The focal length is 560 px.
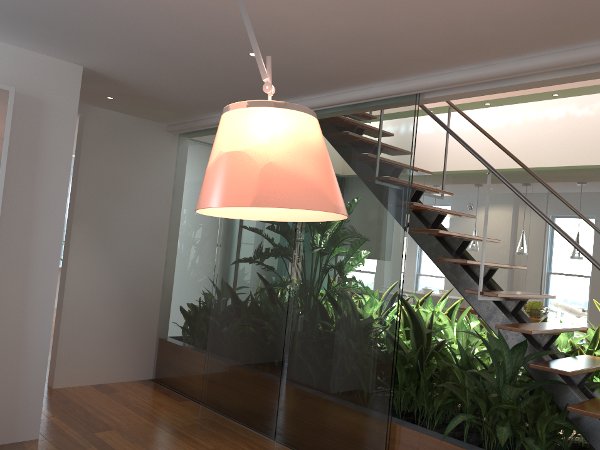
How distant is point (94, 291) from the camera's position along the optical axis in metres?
4.72

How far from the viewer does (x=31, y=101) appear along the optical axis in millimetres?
3336

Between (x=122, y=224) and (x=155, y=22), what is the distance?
8.34ft

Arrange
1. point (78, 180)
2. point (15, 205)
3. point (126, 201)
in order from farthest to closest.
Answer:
point (126, 201) > point (78, 180) > point (15, 205)

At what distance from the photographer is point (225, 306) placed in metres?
4.36

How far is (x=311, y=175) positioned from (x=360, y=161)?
93.4 inches

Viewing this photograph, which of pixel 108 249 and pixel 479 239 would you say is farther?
pixel 108 249

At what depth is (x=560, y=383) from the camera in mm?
2915

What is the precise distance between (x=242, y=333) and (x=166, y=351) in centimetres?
117

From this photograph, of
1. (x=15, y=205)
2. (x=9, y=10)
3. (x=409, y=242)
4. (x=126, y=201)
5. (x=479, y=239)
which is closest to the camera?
(x=9, y=10)

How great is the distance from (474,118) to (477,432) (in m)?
3.28

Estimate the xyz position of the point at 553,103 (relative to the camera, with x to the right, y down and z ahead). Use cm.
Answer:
(228, -110, 499)

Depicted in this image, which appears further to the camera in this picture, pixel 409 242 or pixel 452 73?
pixel 409 242

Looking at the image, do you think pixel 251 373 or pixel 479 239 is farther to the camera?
pixel 251 373

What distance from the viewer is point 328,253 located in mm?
3611

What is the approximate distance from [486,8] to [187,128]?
10.5 ft

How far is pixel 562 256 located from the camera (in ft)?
16.2

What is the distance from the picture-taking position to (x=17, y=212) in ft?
10.9

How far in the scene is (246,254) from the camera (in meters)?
4.24

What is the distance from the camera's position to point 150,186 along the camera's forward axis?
5043 millimetres

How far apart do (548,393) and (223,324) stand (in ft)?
7.75

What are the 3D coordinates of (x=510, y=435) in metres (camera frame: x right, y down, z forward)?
(1.08, 1.08, 2.87)

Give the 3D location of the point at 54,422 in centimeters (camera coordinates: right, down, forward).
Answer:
(-165, 133, 375)
